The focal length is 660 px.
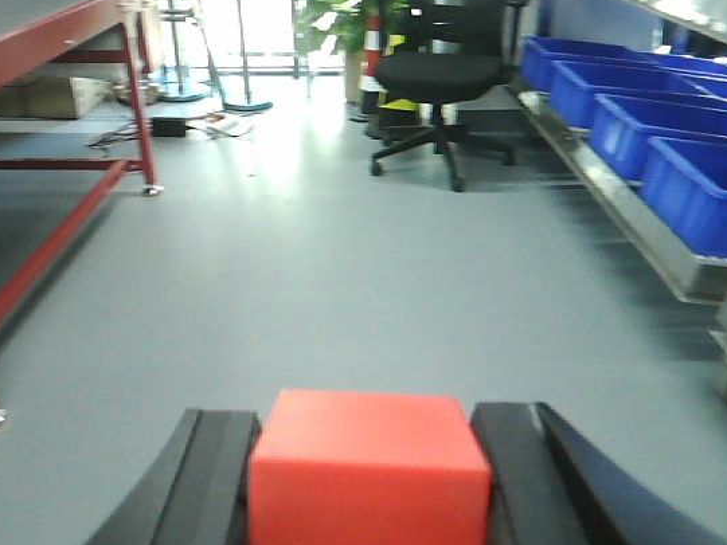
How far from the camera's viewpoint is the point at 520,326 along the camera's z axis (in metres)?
1.872

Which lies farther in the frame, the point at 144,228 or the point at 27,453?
the point at 144,228

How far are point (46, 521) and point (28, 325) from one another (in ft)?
2.411

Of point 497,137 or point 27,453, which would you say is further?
point 497,137

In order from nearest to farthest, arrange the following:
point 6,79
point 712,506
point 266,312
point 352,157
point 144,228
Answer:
point 712,506
point 6,79
point 266,312
point 144,228
point 352,157

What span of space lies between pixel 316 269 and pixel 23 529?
112.6cm

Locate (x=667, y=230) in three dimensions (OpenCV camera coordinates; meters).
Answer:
(0.705, -0.099, 1.563)

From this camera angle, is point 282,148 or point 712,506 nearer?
point 712,506

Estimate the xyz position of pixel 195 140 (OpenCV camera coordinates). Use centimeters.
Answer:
(-80.7, -63.8, 319.3)

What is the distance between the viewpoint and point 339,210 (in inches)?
100.37

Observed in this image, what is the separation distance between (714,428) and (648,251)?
16.86 inches

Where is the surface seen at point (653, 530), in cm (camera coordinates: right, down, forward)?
(3.3, 3.0, 7.7)

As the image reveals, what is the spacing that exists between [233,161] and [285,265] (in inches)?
37.72

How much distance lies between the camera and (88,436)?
149.7cm

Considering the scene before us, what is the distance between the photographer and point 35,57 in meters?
1.747

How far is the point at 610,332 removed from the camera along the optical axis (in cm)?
185.3

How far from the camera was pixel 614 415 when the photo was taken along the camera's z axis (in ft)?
5.079

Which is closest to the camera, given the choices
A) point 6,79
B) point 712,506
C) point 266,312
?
point 712,506

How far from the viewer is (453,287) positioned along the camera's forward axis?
207.1cm

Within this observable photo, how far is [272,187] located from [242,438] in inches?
105.26

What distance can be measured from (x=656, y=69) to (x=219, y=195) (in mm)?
1681

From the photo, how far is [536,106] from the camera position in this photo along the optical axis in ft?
8.349

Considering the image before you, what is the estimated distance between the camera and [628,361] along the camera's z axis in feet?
5.668
